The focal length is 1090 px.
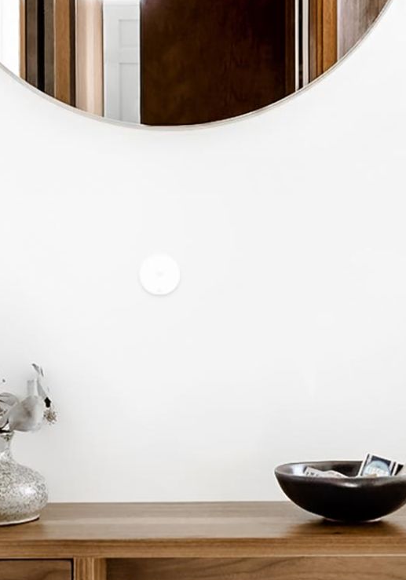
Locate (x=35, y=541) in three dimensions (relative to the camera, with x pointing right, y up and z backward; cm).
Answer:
(-21, -32, -138)

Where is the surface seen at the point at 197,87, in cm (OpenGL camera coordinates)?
(-1, 31, -168)

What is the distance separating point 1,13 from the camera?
5.48 feet

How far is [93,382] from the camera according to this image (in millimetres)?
1696

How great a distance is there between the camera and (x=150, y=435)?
66.7 inches

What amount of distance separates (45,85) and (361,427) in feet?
2.36

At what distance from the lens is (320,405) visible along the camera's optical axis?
1.70m

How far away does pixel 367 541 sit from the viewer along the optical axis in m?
1.38

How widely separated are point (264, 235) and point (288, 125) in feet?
0.57

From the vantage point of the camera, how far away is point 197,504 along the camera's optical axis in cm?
167

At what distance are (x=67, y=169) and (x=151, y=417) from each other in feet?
1.34

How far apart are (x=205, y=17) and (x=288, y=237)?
361mm

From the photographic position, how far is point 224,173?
1.70m

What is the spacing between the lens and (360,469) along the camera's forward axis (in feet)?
5.26

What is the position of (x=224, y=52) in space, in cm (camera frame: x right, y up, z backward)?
(3, 37, -169)

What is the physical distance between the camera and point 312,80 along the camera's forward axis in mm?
1681

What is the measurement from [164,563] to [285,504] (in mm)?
221

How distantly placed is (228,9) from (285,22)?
3.6 inches
